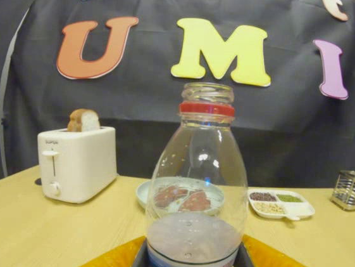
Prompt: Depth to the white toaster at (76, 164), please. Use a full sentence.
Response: The camera is separated from the white toaster at (76, 164) by 36.9 centimeters.

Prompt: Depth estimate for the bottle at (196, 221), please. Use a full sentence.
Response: The range from the camera to the bottle at (196, 221) is 9.4 centimeters.

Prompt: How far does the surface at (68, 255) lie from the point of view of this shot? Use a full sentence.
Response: The surface at (68, 255) has a depth from the camera of 21.8 centimeters.

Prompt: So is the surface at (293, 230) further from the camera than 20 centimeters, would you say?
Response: Yes.

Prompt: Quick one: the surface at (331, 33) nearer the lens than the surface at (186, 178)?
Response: No.

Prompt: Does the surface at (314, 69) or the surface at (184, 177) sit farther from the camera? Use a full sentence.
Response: Between the surface at (314, 69) and the surface at (184, 177), the greater distance from the camera belongs to the surface at (314, 69).

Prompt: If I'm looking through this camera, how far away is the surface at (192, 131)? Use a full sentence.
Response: The distance from the camera to the surface at (192, 131) comes out to 10.8 centimeters.

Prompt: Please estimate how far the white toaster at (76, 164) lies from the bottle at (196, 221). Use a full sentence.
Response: Measured point to point, the white toaster at (76, 164) and the bottle at (196, 221) are 34.5 centimeters apart.

